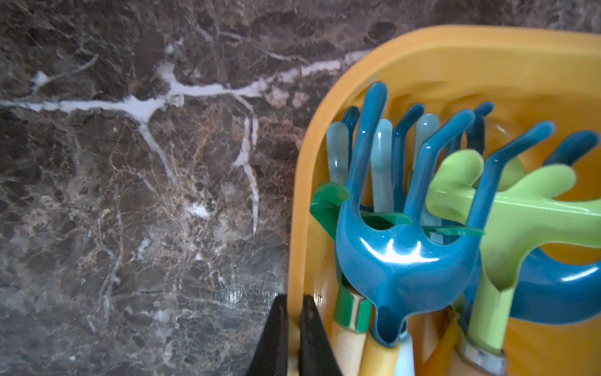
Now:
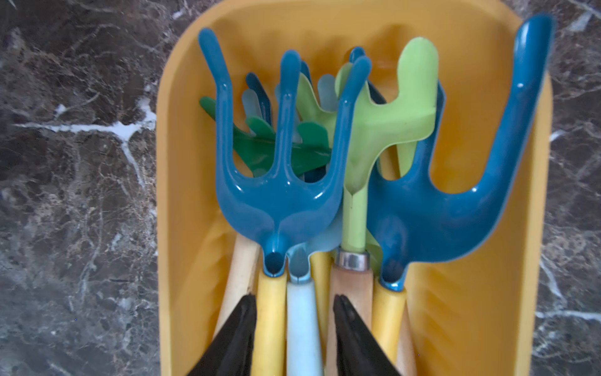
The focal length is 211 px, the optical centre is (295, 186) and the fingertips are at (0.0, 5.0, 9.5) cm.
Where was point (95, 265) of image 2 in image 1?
[119, 278]
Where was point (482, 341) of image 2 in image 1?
out of view
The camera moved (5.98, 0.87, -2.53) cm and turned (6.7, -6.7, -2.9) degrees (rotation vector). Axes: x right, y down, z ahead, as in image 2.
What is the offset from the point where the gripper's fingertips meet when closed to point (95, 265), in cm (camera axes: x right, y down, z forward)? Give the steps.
Same point in image 1: (119, 278)
Lens distortion: small
Without the rotation = (119, 278) rotated by (-6.7, 6.7, 2.9) degrees = (145, 291)
Shift in x = 145 - 95 = 50 px
Pixels from centre = 145 - 295 = -150 px
Depth = (focal length * move right - pixels from centre * move ahead) / shift = (211 * 5.98 - (-150) * (-2.53)) / 50 = (1261.78 - 379.5) / 50 = 882.28 / 50 = 17.6 cm
Right of the camera ≈ -16.7 cm
Down from the camera ≈ 6.2 cm
Offset = (right, down, depth) - fingertips = (-16.7, 6.2, 17.6) - (0.0, 5.0, 9.5) = (-16.7, 1.2, 8.1) cm
Between the fingers? no
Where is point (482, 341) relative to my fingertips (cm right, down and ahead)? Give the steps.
Same point in image 1: out of view, so can't triangulate
Depth by eye ≈ 9.8 cm
Right of the camera ≈ 8.8 cm
Down from the camera ≈ 6.7 cm
Offset = (right, down, depth) - fingertips = (8.8, 6.7, 9.8) - (0.0, 5.0, 9.5) = (8.8, 1.7, 0.3) cm
Between the fingers? no
